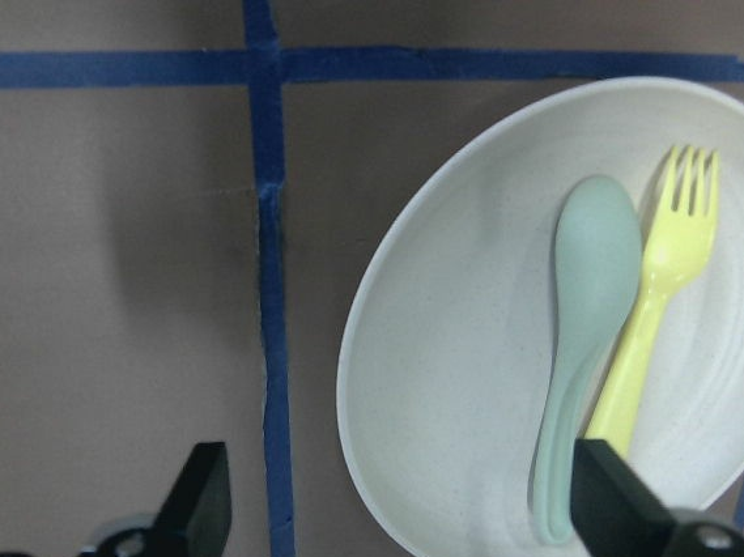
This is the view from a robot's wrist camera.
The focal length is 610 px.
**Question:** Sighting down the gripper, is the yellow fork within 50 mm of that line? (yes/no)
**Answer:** no

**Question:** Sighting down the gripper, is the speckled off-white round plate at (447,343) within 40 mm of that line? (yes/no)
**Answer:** yes

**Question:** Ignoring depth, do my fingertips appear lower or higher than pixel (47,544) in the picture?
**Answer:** higher

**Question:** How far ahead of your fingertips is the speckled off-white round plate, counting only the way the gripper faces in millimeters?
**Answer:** 80 mm

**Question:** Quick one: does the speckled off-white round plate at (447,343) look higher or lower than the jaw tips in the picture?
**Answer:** higher

